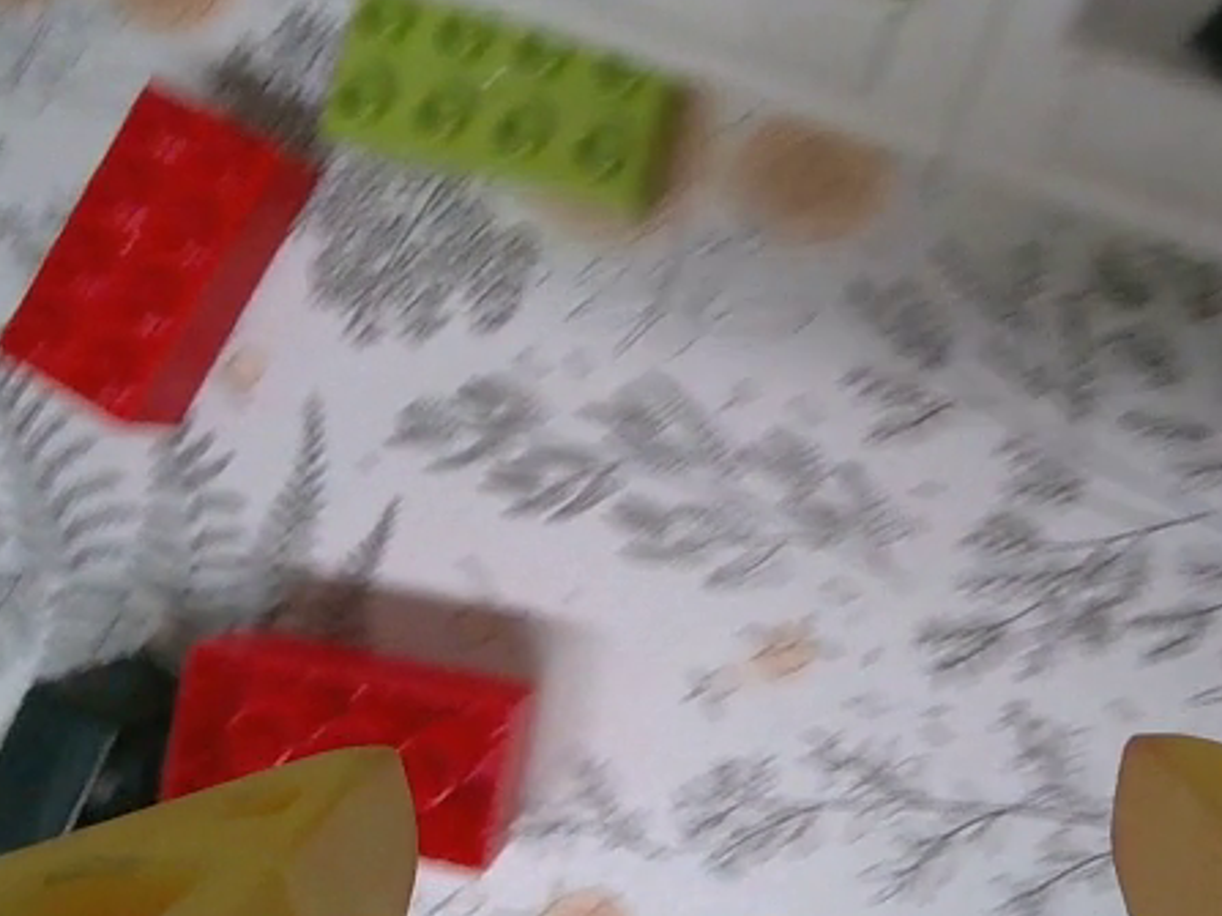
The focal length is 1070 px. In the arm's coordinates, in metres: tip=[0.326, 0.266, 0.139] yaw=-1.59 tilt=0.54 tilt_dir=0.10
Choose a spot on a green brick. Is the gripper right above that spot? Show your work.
Green brick: at (444, 86)
Going straight down, the gripper lands at: (801, 622)
Error right in the image: about -0.066 m
Error up in the image: about 0.106 m
Image right, in the arm's axes = (cos(yaw), sin(yaw)) = (cos(-1.59), sin(-1.59)) = (-0.019, -1.000)
Image up, in the arm's axes = (-sin(yaw), cos(yaw)) = (1.000, -0.019)
Move = error right * image right + error up * image up = -0.066 * (-0.019, -1.000) + 0.106 * (1.000, -0.019) = (0.107, 0.064) m
Target = tip + move = (0.326, 0.266) + (0.107, 0.064) = (0.433, 0.330) m
Length of the move = sqrt(0.107^2 + 0.064^2) = 0.125 m
Lined up (within 0.02 m)? 0.125 >= 0.02, so no
